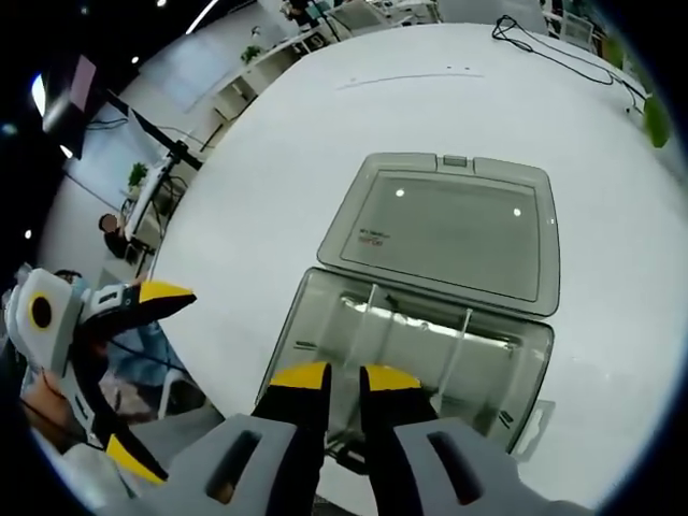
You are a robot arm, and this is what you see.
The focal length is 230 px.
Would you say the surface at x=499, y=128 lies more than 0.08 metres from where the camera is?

Yes.

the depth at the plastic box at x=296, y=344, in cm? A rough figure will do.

15 centimetres.

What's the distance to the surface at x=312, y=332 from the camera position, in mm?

167 millimetres.

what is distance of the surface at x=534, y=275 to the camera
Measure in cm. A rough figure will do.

10 centimetres.

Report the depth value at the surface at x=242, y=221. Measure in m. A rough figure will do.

0.30 metres.

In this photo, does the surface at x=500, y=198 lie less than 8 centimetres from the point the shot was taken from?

No.

